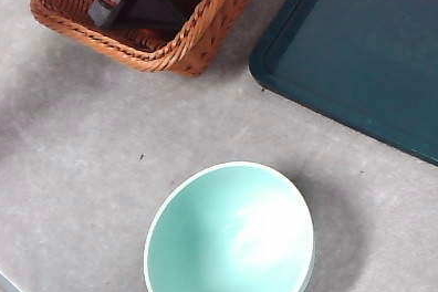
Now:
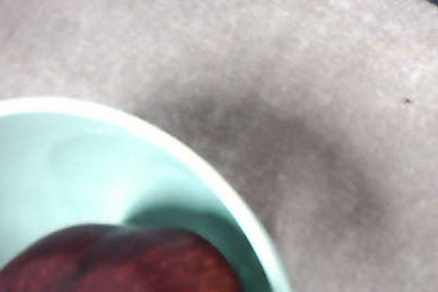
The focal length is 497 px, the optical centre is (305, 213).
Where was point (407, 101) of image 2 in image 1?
[362, 172]
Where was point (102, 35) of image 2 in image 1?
[242, 155]
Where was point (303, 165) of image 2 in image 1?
[321, 198]
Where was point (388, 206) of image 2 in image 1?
[355, 211]
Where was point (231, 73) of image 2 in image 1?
[293, 166]
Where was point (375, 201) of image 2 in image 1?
[350, 210]
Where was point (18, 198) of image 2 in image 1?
[208, 211]
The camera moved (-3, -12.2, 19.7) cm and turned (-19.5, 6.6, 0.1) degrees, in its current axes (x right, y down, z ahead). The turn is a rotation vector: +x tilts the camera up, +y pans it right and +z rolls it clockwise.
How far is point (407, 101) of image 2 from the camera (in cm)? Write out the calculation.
Match in image 1: (362, 172)
Lens distortion: small
Without the rotation = (362, 172) rotated by (19.5, -6.6, -0.1) degrees = (306, -10)
Parallax in y = -10 - 101 = -111 px
Pixels from centre = -10 - 213 = -223 px
Depth = (focal length * move down - pixels from centre * move ahead) / parallax = (497 * (-12.2) - (-223) * 19.7) / (-111) = (-6063.4 - (-4393.1)) / (-111) = -1670.3 / (-111) = 15.0 cm
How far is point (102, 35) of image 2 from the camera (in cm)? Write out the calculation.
Match in image 1: (242, 155)
Lens distortion: small
Without the rotation = (242, 155) rotated by (19.5, -6.6, -0.1) degrees = (172, -35)
Parallax in x = 172 - 102 = 70 px
Pixels from centre = 172 - 305 = -133 px
Depth = (focal length * move right - pixels from centre * move ahead) / parallax = (497 * (-3) - (-133) * 19.7) / 70 = (-1491 - (-2620.1)) / 70 = 1129.1 / 70 = 16.1 cm
